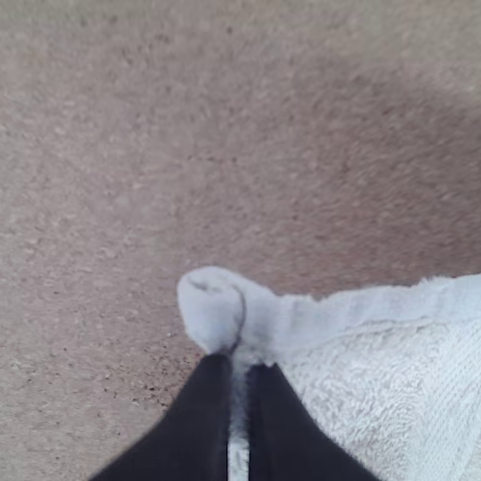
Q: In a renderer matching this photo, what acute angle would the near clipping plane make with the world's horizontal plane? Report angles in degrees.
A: 14 deg.
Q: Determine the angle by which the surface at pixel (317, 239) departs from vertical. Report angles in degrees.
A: 90 deg.
